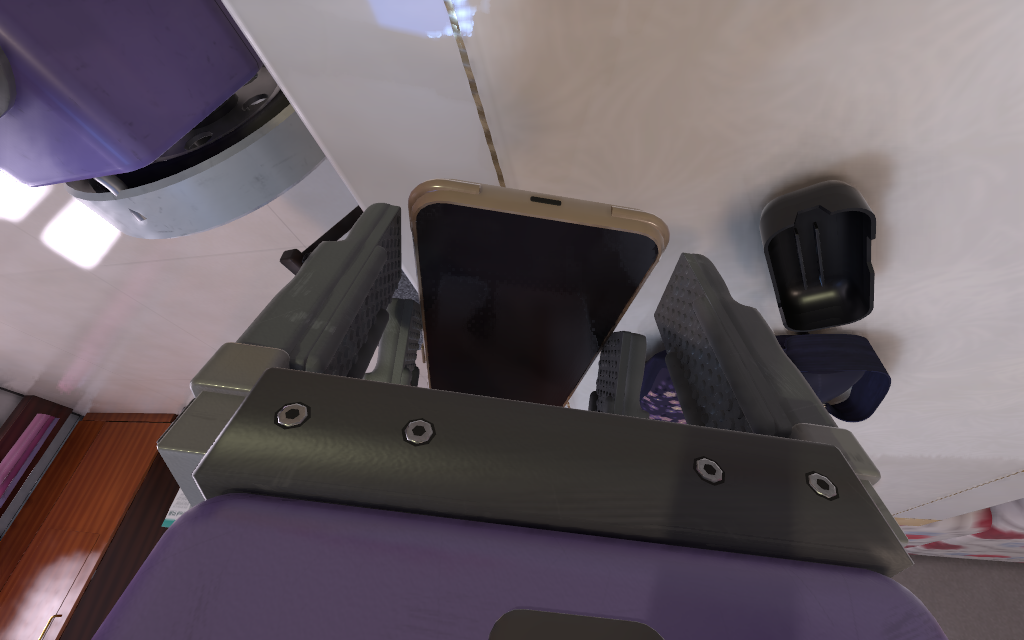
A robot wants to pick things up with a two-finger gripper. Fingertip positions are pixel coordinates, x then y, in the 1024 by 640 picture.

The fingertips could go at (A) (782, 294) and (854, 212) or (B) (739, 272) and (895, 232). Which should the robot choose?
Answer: B

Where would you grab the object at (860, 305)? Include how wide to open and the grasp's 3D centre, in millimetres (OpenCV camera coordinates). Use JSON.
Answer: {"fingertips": [[746, 269], [884, 232]], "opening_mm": 73, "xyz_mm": [187, -43, 268]}

